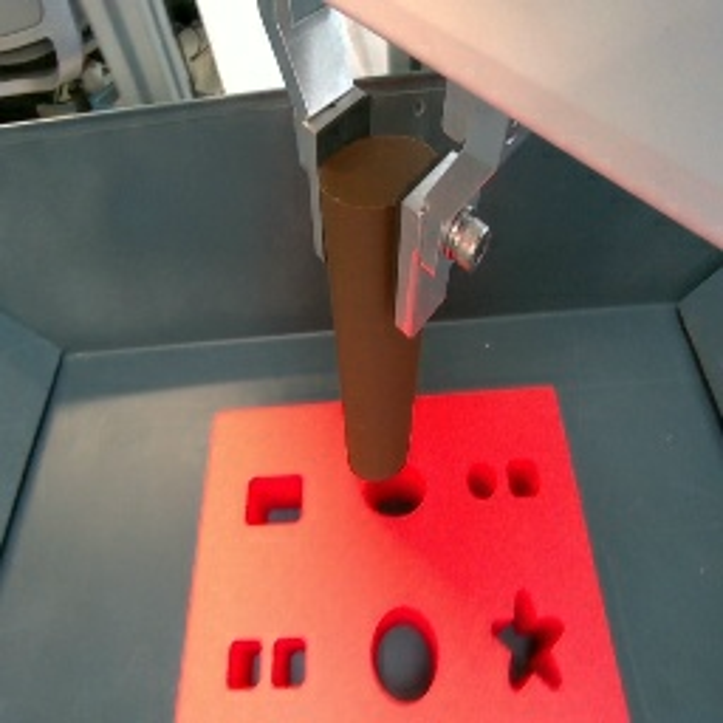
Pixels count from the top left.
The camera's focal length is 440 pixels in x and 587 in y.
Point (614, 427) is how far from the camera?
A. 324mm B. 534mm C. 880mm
A. 324mm
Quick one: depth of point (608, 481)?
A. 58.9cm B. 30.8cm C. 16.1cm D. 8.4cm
B. 30.8cm
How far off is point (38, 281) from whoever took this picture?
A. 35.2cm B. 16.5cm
A. 35.2cm
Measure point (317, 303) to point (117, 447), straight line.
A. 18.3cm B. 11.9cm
A. 18.3cm
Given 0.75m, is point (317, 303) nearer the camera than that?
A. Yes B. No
A. Yes
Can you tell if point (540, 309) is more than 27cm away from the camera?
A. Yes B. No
A. Yes
